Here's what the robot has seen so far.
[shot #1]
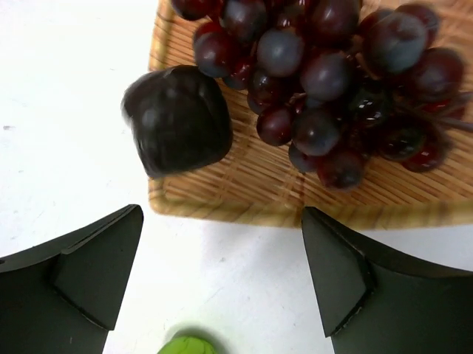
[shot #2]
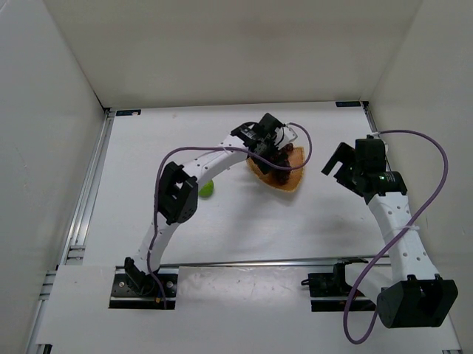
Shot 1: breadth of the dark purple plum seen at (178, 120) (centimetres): 4.8
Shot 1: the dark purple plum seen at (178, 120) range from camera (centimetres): 13.4
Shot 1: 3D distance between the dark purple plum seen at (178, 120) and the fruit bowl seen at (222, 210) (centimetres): 7.5
